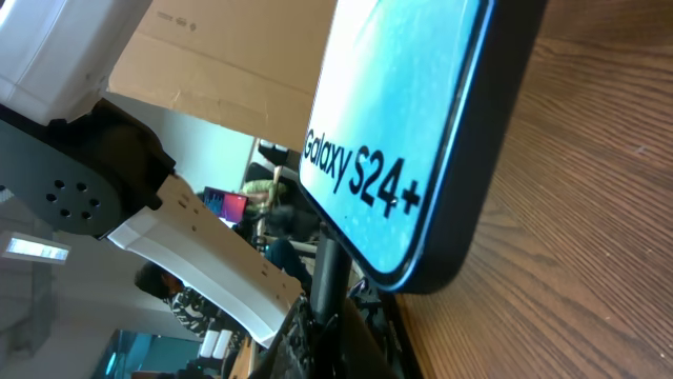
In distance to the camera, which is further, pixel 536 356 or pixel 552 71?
pixel 552 71

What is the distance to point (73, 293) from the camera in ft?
13.283

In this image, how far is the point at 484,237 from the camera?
348 millimetres

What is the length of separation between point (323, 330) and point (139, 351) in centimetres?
534.2

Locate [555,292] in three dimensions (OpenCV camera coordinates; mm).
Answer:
(170, 80, 259)

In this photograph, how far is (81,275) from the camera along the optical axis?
13.114ft

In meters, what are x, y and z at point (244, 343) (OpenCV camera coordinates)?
(-0.479, 0.836, 1.829)

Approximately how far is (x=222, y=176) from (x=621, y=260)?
355.4cm

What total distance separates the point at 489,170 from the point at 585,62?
1.106 feet

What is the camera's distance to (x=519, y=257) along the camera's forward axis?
0.983ft

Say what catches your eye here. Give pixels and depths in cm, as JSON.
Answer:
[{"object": "charger", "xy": [327, 279], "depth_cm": 8.0}]

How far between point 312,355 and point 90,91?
0.255 meters

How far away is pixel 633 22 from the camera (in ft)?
0.859

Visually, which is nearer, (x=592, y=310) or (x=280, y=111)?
(x=592, y=310)

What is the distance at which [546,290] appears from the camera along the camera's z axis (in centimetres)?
26.7

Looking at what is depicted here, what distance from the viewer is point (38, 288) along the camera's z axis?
3.959 m

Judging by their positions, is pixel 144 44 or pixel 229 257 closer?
pixel 229 257

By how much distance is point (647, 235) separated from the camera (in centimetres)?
21.4
